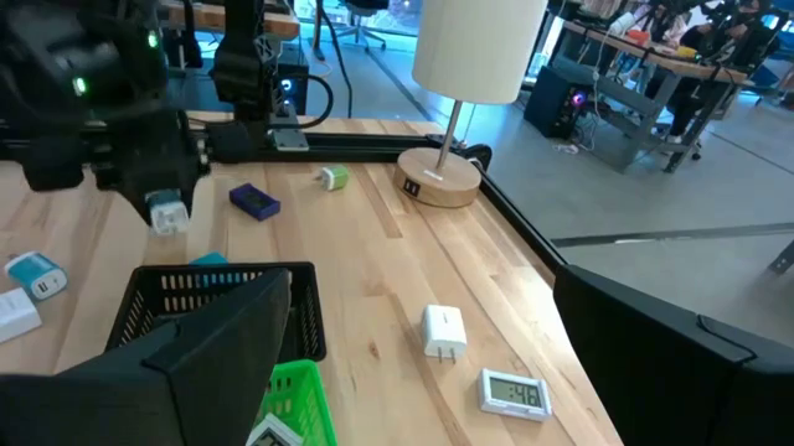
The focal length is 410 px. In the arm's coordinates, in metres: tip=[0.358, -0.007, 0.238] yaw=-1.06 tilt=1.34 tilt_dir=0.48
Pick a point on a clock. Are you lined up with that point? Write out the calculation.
Clock: pixel (514, 395)
Spot straight below the gripper: below the image
Gap right in the image ≈ 0.131 m
Gap up in the image ≈ 0.135 m
Image right, in the arm's axes = (cos(yaw), sin(yaw)) = (cos(-1.06), sin(-1.06)) = (0.489, -0.872)
Image up, in the arm's axes = (-sin(yaw), cos(yaw)) = (0.872, 0.489)
Move = gap right × image right + gap up × image up = 0.131 × (0.489, -0.872) + 0.135 × (0.872, 0.489) = (0.182, -0.048) m
New position = tip + move = (0.358, -0.007) + (0.182, -0.048) = (0.540, -0.055) m
Distance to move = √(0.182² + (-0.048)²) = 0.188 m
Lined up (within 0.02 m)? 0.188 ≥ 0.02, so no
